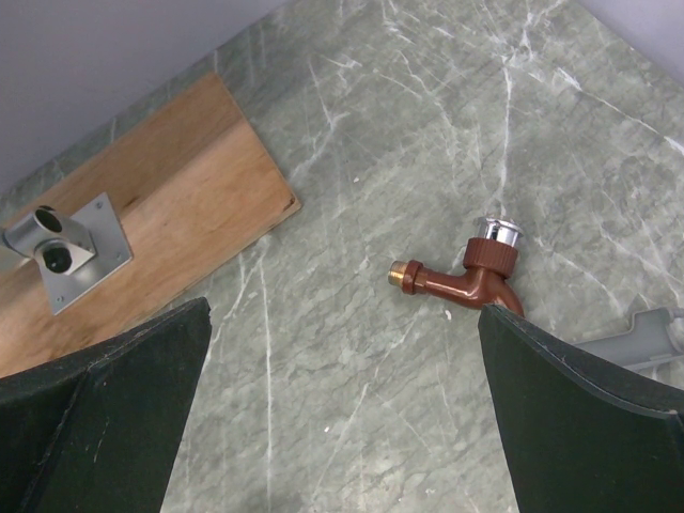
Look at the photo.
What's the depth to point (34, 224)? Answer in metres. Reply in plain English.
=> The camera is 0.429 metres from point (34, 224).
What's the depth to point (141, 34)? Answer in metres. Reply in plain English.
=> The camera is 0.520 metres from point (141, 34).
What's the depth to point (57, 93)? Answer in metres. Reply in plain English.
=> The camera is 0.532 metres from point (57, 93).
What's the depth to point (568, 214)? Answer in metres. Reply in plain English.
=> The camera is 0.357 metres from point (568, 214).
